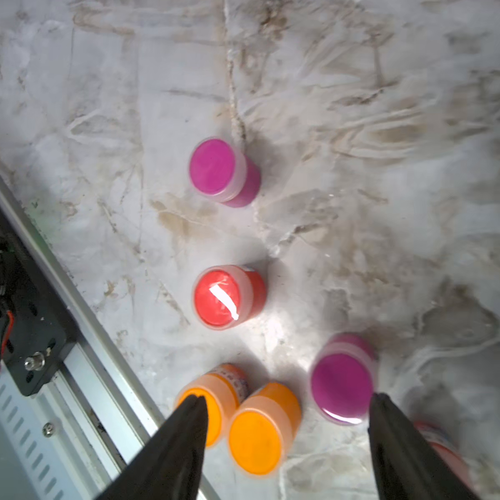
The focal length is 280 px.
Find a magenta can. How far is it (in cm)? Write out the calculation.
Location: (342, 390)
Opposite edges: (310, 376), (376, 380)
Span in pixels = √((376 - 310)² + (380 - 376)²) = 66 px
Actual span ≈ 3.0 cm
Depth = focal length × actual span / span in pixels = 280 × 3.0 / 66 = 12.7 cm
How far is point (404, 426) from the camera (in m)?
0.076
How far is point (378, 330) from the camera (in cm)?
16.0
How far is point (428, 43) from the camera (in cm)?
16.0
